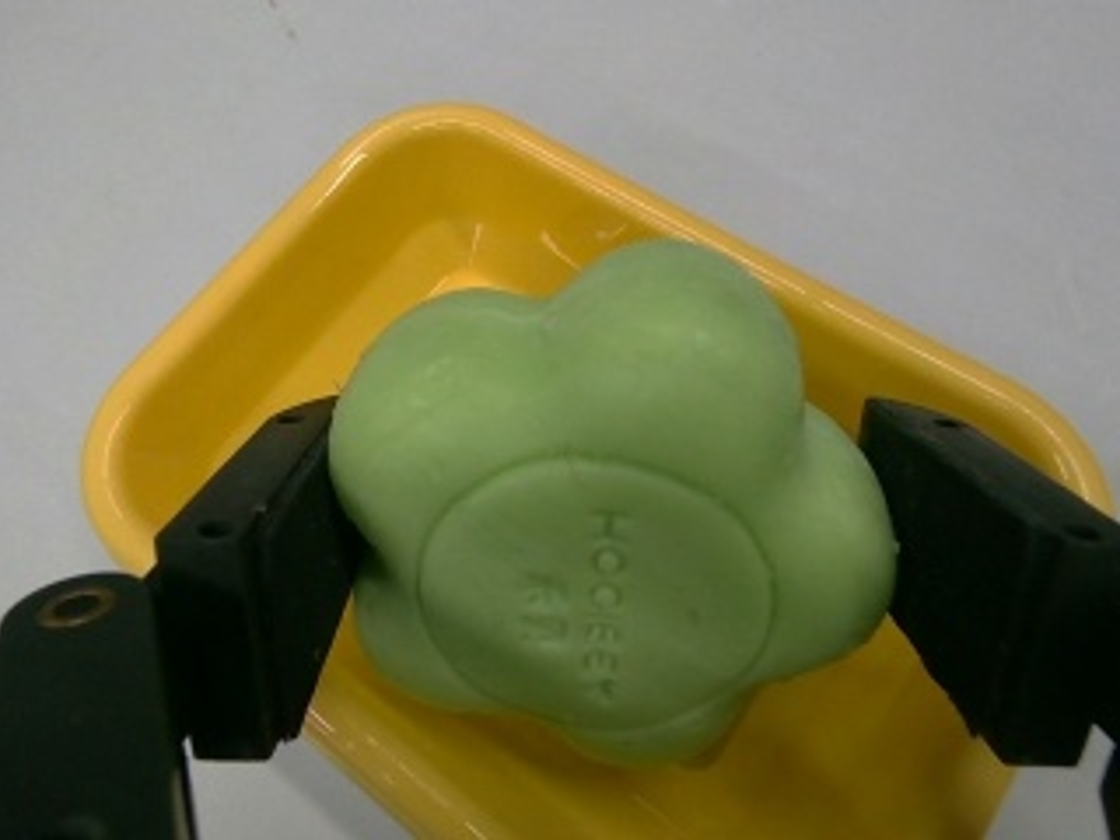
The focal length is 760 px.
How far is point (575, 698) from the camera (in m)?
0.075
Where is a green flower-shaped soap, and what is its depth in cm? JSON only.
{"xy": [610, 502], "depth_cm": 6.8}
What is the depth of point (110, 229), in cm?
17.6
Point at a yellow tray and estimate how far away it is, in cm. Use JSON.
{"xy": [453, 201], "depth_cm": 14.1}
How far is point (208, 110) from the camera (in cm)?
18.7
